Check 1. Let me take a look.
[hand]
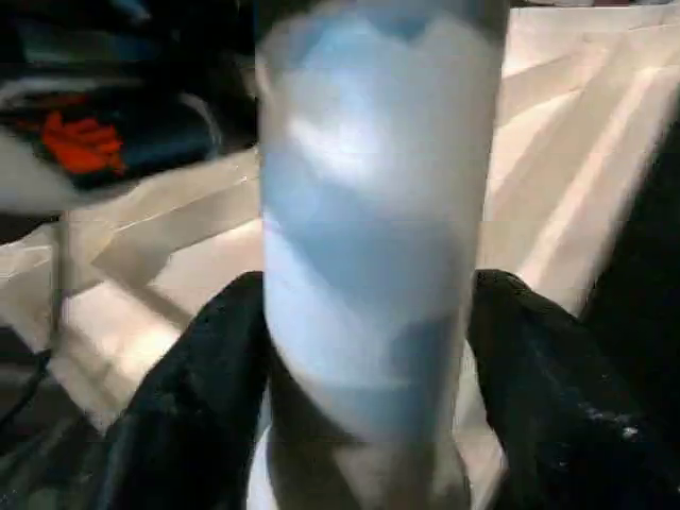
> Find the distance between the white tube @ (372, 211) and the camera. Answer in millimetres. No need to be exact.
I'd say 63 millimeters.
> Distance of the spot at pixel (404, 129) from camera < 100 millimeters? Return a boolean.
True
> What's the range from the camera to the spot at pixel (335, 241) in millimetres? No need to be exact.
I'd estimate 66 millimeters.
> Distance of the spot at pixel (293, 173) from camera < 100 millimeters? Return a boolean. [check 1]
True
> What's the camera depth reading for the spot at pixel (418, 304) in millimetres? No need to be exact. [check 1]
Its depth is about 69 millimeters.
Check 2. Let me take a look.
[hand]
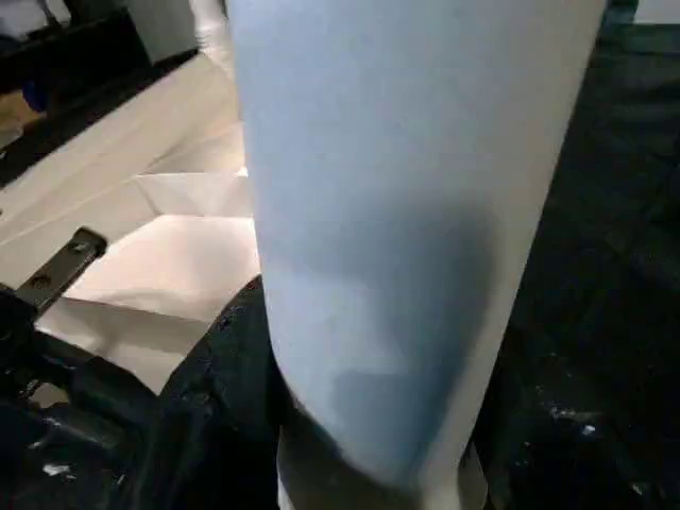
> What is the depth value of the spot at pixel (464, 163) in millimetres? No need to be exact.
Close to 49 millimeters.
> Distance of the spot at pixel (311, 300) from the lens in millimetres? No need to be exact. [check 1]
Maybe 70 millimeters.
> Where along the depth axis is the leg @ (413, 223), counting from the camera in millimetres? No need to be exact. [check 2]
Somewhere near 53 millimeters.
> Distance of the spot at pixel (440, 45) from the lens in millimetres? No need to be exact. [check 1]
56 millimeters or so.
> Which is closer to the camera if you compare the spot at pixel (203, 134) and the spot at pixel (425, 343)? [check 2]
Should be the spot at pixel (425, 343).
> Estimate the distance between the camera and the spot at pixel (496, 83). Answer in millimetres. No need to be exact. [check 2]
The camera is 45 millimeters from the spot at pixel (496, 83).
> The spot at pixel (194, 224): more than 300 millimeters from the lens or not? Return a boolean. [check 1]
True
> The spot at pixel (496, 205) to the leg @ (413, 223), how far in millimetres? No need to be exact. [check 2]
approx 11 millimeters
